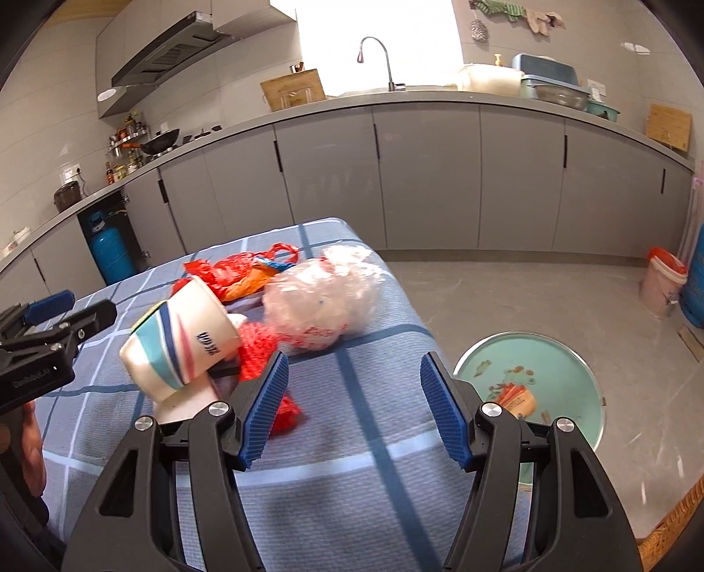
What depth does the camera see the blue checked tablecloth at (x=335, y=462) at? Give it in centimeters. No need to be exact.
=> 14 cm
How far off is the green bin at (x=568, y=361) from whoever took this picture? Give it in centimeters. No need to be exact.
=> 28 cm
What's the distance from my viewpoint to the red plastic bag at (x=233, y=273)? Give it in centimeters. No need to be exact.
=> 30 cm
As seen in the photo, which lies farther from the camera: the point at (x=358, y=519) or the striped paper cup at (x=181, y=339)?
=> the striped paper cup at (x=181, y=339)
